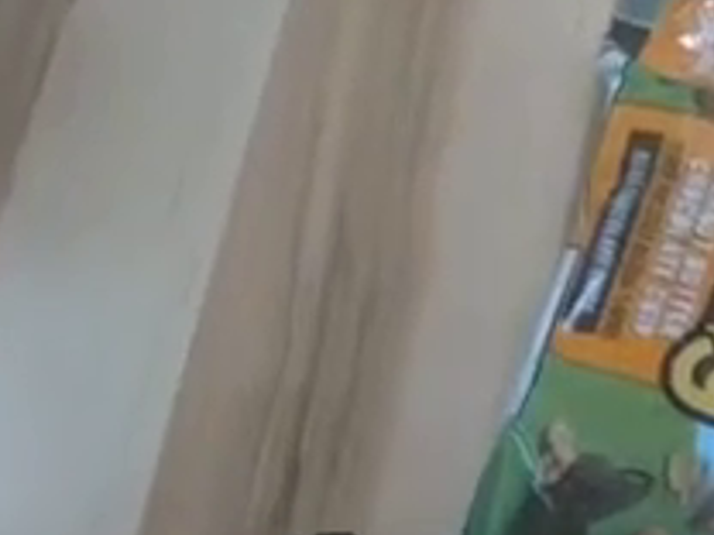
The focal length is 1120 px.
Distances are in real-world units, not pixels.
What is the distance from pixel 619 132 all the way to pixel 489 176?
2.2cm

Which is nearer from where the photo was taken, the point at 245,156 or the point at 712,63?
the point at 712,63

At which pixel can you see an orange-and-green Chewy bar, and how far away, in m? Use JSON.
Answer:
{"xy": [708, 382], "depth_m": 0.107}

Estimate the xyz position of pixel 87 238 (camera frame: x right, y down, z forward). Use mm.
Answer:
(-35, -3, 154)

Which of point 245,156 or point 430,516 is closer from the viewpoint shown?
point 430,516

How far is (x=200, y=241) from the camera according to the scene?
14.9 cm

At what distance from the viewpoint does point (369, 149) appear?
14.6 centimetres

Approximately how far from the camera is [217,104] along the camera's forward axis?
0.510 feet

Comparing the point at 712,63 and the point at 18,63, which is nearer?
the point at 712,63

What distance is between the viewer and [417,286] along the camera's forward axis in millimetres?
138

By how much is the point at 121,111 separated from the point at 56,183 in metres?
0.01

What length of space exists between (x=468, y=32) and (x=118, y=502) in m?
0.07

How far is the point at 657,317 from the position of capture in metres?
0.11

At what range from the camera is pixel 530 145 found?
0.459ft

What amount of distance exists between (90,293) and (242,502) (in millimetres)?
36

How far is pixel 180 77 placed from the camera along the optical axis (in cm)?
15.9

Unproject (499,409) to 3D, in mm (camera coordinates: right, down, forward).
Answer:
(17, 17, 129)

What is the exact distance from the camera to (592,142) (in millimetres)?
137
